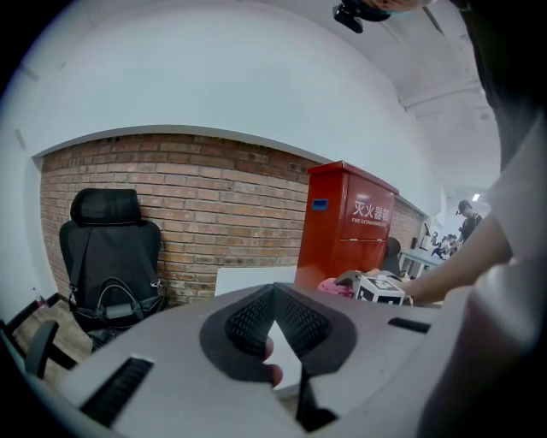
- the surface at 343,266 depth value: 36.7 centimeters.
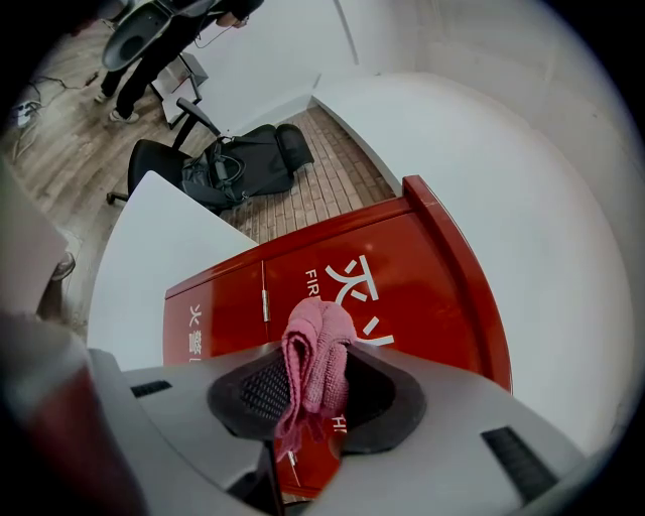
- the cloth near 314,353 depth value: 8.2 centimeters.
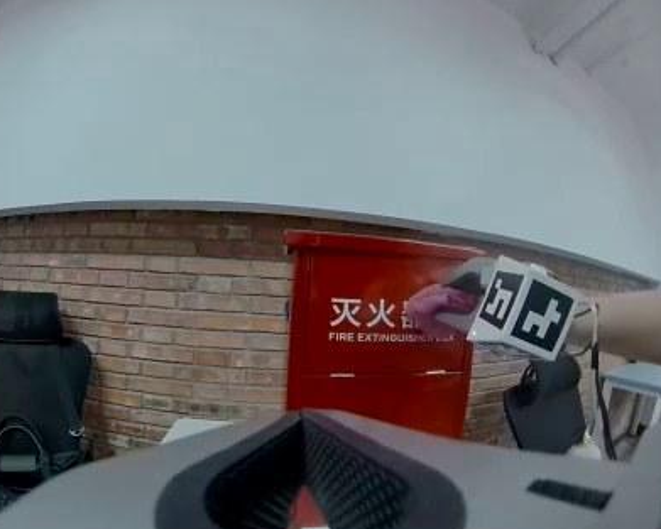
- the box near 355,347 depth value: 38.4 centimeters.
